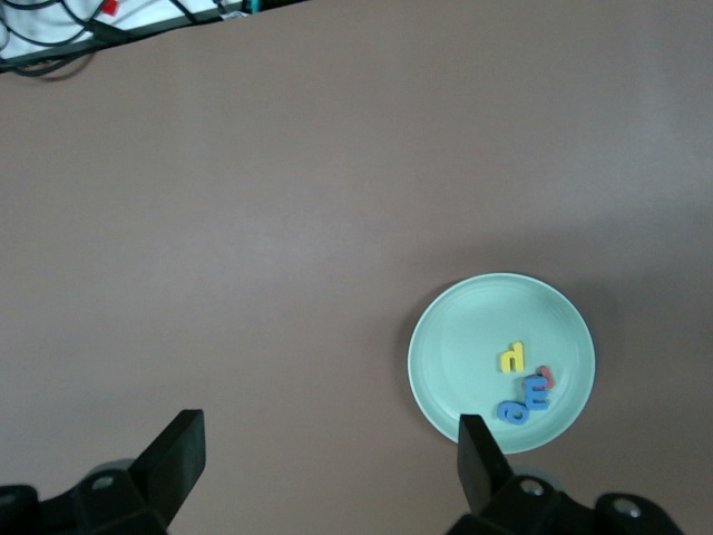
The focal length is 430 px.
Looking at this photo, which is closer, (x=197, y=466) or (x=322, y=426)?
(x=197, y=466)

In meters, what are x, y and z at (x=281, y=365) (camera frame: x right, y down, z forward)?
(-0.093, 0.109, 0.508)

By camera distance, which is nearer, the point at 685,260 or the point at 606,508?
the point at 606,508

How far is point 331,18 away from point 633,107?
347 millimetres

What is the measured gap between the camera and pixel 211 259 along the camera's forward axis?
1.666 feet

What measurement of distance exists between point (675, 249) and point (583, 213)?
107 millimetres

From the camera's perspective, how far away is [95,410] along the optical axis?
528 millimetres

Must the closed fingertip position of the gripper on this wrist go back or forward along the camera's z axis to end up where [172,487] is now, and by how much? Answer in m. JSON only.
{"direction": "back", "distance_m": 0.040}

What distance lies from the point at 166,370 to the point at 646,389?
556mm

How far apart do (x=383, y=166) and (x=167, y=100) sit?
0.871 feet

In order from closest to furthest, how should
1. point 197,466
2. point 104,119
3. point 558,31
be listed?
point 197,466, point 558,31, point 104,119

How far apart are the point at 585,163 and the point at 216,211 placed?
41.9 cm

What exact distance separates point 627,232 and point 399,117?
0.282 metres

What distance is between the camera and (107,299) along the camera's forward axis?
1.705ft

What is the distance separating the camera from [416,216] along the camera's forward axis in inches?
19.20

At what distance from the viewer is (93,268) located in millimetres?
519

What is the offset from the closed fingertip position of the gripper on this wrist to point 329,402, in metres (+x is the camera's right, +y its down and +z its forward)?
(-0.026, 0.091, 0.342)

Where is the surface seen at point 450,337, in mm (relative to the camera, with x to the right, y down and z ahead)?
(102, 73, 487)

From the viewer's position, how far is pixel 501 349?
0.483 m

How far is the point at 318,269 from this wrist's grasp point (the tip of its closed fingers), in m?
0.343

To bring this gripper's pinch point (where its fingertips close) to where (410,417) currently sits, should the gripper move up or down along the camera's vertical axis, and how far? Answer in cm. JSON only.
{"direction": "down", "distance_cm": 10.6}

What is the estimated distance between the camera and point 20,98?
0.516m

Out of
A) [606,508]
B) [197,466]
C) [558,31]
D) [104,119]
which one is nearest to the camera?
[606,508]

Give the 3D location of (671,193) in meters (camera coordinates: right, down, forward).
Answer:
(0.339, -0.086, 0.466)

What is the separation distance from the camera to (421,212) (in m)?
0.487

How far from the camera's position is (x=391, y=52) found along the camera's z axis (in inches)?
18.92

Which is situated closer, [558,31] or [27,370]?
[558,31]
